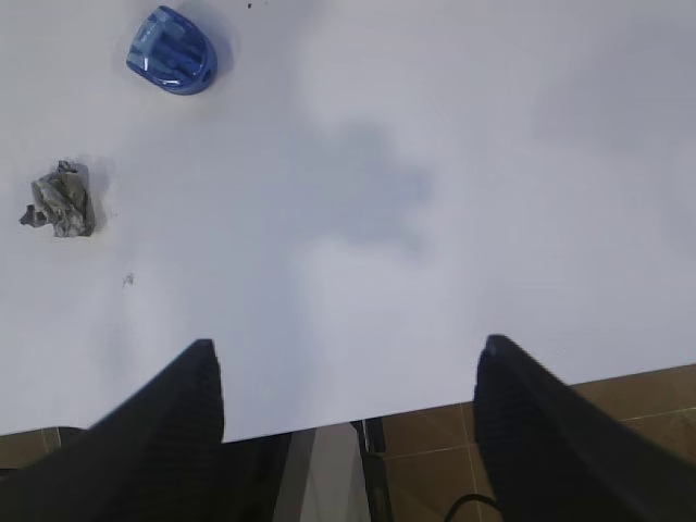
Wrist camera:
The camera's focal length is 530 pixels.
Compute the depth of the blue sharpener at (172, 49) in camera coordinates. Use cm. 26.6cm
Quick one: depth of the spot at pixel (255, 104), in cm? 28.1cm
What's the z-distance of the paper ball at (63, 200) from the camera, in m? 0.269m
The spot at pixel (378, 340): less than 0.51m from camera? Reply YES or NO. YES
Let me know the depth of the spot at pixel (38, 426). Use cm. 29.5cm
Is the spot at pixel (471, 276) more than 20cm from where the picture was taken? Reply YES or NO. YES
